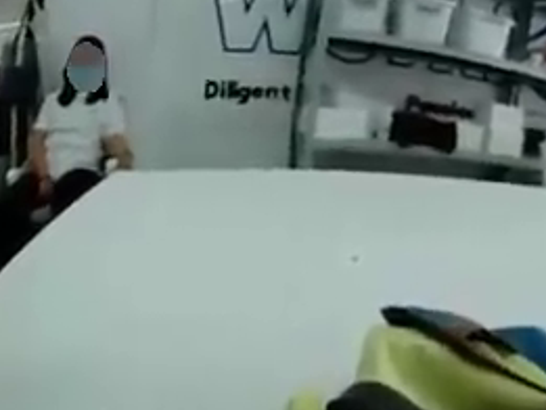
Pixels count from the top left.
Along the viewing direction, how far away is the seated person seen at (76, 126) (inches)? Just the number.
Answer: 78.2
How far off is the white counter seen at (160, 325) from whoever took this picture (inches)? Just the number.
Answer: 15.7
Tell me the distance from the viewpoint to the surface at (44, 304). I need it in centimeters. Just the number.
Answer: 43.5
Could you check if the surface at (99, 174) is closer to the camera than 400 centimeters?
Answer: yes
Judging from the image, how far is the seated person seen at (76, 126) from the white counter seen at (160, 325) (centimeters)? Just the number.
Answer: 187.5
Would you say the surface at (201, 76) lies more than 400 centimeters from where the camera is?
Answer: no
